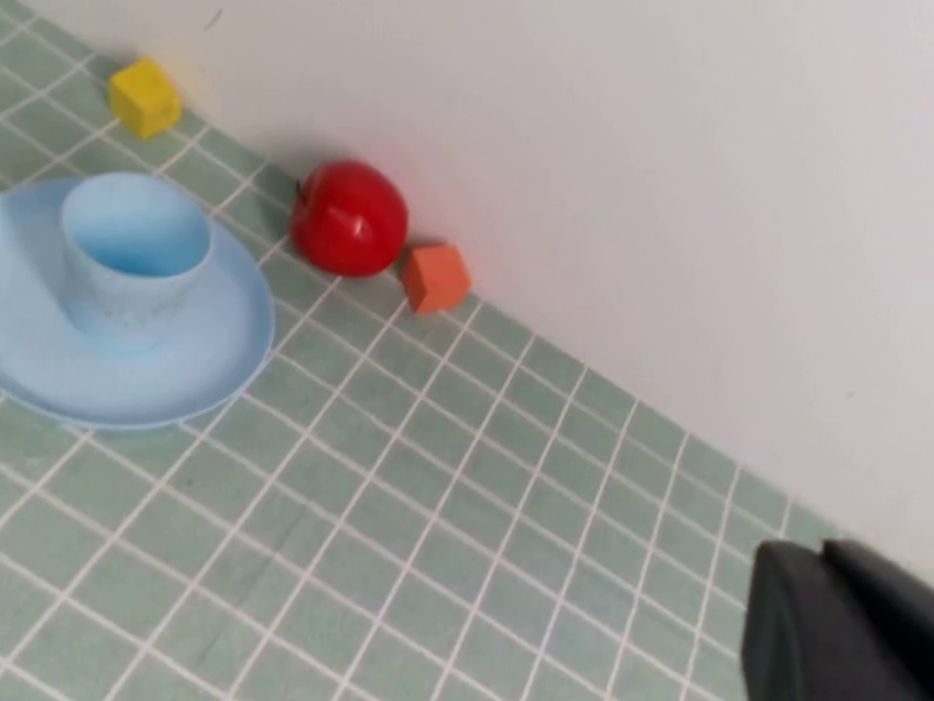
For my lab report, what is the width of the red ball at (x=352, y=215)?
78mm
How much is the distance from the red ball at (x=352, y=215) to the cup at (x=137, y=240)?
141mm
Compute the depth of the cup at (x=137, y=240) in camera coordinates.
528mm
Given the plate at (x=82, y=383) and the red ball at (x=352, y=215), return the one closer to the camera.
the plate
